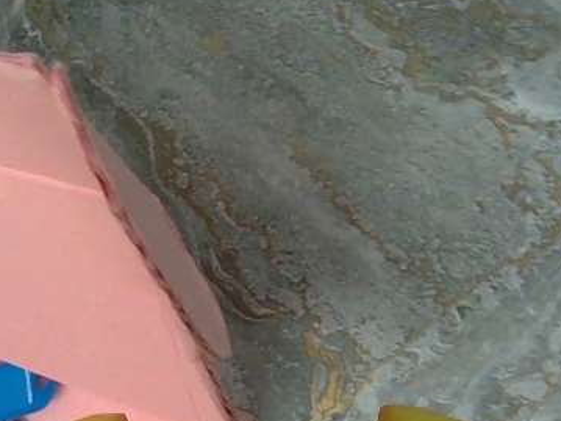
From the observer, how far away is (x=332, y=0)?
205 millimetres

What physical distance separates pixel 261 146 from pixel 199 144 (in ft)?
0.077

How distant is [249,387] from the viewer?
0.707 feet

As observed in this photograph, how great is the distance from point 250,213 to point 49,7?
0.378ft

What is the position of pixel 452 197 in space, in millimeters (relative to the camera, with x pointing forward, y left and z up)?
(197, -54, 4)

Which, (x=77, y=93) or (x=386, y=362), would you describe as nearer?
(x=386, y=362)

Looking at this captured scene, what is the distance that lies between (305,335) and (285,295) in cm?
1.5

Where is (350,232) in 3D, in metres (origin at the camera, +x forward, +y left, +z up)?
(0.205, -0.023, -0.007)

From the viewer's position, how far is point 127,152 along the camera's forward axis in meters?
0.226

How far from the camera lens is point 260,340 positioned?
0.702ft

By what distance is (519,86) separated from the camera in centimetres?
19.1

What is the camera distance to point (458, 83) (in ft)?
0.642

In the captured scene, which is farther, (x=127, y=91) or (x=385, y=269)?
(x=127, y=91)

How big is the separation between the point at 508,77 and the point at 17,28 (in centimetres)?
18.4

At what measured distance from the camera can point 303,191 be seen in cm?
20.9

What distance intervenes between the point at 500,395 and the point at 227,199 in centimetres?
10.9

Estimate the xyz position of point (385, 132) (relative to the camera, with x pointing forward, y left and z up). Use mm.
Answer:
(202, -34, 26)

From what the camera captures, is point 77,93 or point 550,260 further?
point 77,93

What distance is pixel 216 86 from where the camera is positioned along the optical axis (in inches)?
8.52

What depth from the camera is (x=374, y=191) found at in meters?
0.203

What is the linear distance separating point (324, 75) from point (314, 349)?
0.093m
